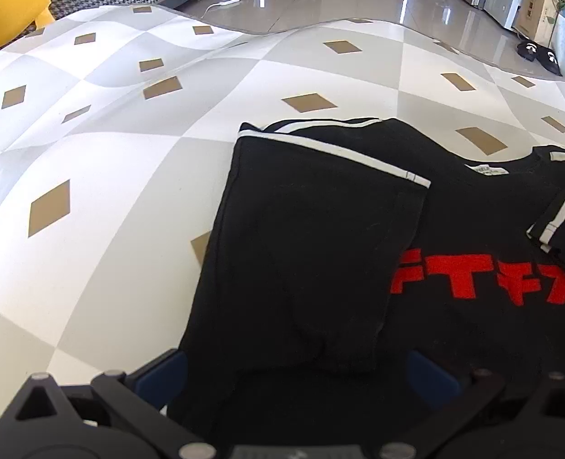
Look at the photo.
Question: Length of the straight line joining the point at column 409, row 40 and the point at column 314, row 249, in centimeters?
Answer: 50.2

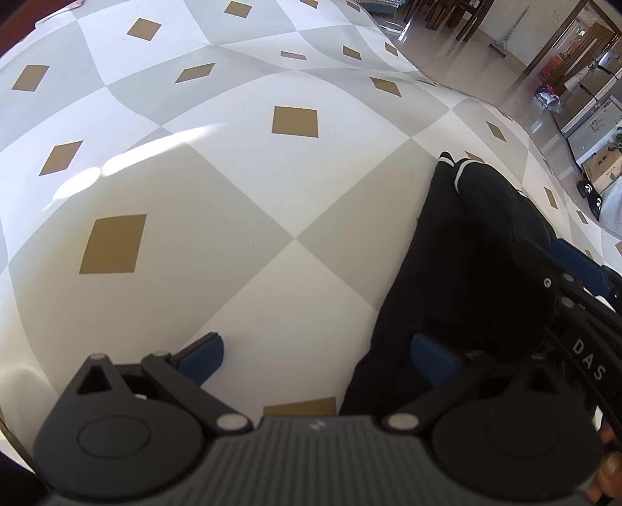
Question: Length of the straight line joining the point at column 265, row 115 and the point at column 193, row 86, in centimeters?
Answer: 10.8

